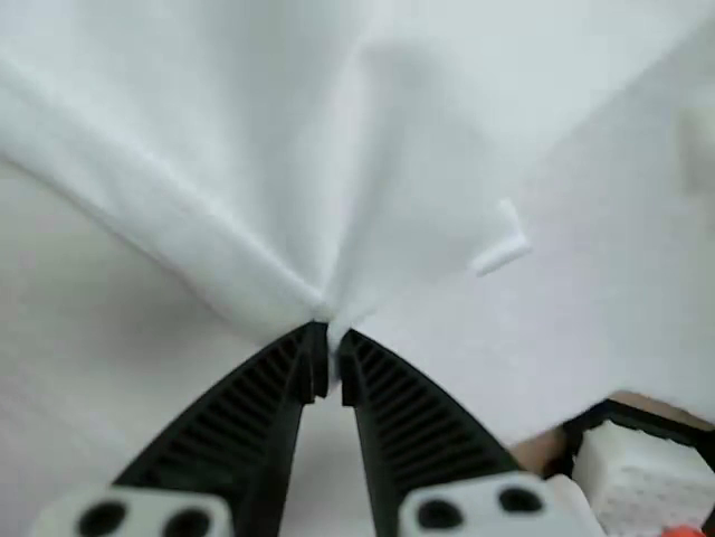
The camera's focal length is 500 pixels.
**Would you say the surface at 588,101 sits under 9.1 inches away from the camera?**
Yes

**Need depth of the surface at 313,238 from the camera.**
5.4 inches

**What's the spatial distance between the surface at 472,406 and the surface at 486,431?**
2.6 inches

**Compute the depth of the surface at 92,364 in camera coordinates.**
5.5 inches

**camera to the surface at 276,472 distance pls**
4.0 inches

**The surface at 68,332 vs the surface at 486,431: is the first one farther from the camera?**
Yes

**Range to the surface at 472,406?**
6.5 inches

**Q: distance between the surface at 68,332 and the surface at 313,238?**
2.7 inches

